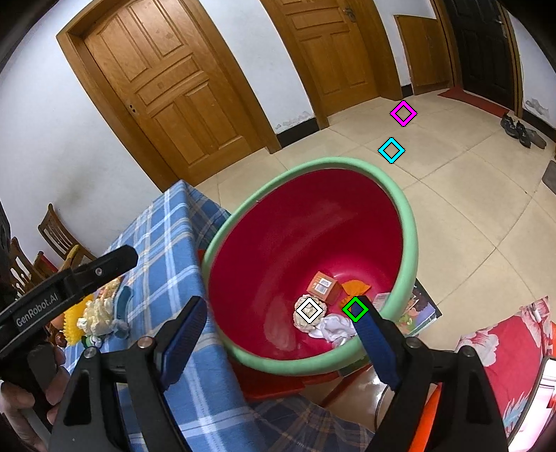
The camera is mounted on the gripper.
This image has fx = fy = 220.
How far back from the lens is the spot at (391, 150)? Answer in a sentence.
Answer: Its depth is about 111.3 centimeters.
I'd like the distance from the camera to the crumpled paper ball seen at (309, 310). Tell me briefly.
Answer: 37.5 centimeters, roughly.
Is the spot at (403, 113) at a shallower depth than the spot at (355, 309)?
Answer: nope
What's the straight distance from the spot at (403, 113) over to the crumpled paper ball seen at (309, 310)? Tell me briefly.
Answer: Close to 177.1 centimeters.
